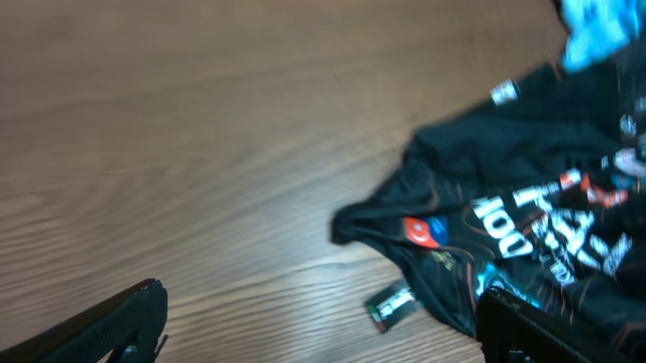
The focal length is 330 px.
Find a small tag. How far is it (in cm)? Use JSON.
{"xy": [394, 304], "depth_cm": 28.2}
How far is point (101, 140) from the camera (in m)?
0.31
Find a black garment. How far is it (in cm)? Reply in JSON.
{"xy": [541, 240], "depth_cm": 30.5}
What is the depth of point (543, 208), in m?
0.32
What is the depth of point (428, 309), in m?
0.28
